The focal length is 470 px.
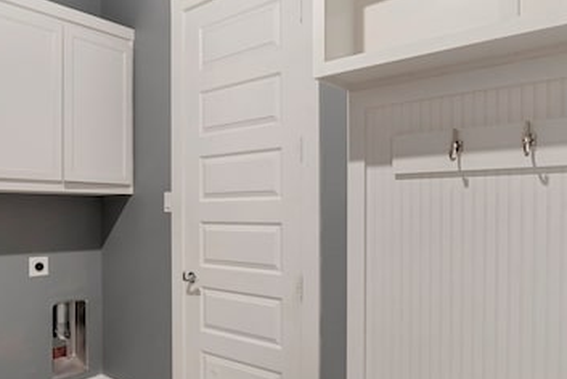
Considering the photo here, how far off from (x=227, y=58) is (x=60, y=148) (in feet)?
3.49

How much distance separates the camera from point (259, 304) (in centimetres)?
224

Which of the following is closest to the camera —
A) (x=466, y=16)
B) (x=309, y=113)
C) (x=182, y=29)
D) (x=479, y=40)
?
(x=479, y=40)

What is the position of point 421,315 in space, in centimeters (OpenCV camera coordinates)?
(45, 42, 159)

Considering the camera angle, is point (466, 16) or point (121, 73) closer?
point (466, 16)

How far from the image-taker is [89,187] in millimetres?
2659

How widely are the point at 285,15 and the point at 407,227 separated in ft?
3.80

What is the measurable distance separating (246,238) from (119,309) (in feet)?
4.00

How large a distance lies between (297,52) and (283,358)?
140 centimetres

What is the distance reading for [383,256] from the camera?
1.68 metres

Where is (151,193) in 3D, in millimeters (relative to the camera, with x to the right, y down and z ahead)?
(-809, 26, 2766)

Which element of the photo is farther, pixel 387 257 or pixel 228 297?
pixel 228 297

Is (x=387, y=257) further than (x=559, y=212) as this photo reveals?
Yes

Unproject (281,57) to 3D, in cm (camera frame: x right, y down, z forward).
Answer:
(-2, -61, 218)

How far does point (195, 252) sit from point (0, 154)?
112 cm

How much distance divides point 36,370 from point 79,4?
2.39 metres

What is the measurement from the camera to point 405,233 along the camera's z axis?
164 cm

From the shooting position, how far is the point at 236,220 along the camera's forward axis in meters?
2.33

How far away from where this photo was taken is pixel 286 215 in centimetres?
215

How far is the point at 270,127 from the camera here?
222 cm

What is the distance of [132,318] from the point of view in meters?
2.86

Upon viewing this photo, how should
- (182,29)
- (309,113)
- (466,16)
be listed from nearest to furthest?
(466,16), (309,113), (182,29)

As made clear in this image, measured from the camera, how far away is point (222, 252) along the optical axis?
2.40 metres
